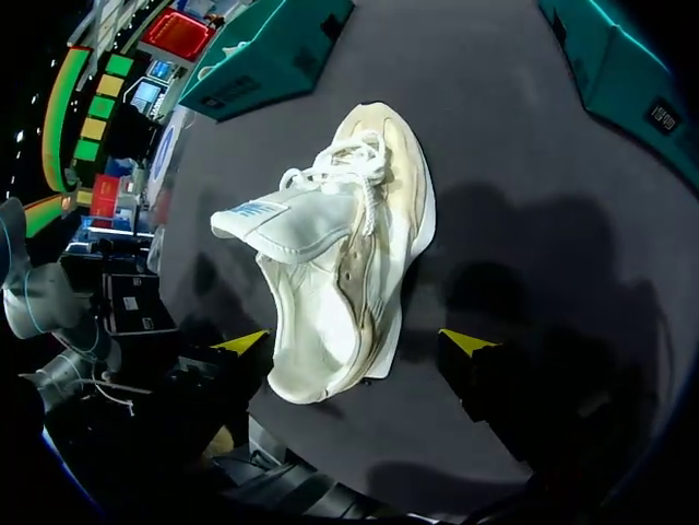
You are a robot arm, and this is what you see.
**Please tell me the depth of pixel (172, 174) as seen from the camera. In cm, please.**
approximately 276.0 centimeters

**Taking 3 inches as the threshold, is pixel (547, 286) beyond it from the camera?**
yes

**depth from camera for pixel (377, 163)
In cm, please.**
approximately 15.9 centimeters

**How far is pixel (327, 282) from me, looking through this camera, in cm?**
approximately 19.5 centimeters

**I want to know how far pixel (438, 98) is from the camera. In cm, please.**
approximately 21.7 centimeters

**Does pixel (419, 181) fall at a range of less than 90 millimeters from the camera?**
no

